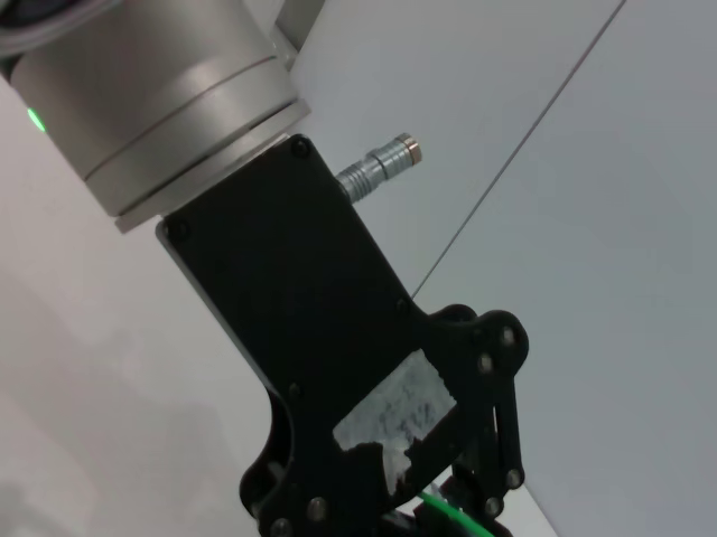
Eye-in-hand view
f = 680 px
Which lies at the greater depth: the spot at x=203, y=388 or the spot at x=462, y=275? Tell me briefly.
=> I think the spot at x=462, y=275.
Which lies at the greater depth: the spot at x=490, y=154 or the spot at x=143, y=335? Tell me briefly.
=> I think the spot at x=490, y=154.
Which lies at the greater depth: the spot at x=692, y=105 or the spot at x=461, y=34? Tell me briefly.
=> I think the spot at x=461, y=34.
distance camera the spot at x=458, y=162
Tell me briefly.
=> Roughly 562 mm from the viewpoint.
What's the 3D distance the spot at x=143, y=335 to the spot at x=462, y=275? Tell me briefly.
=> Around 255 mm.
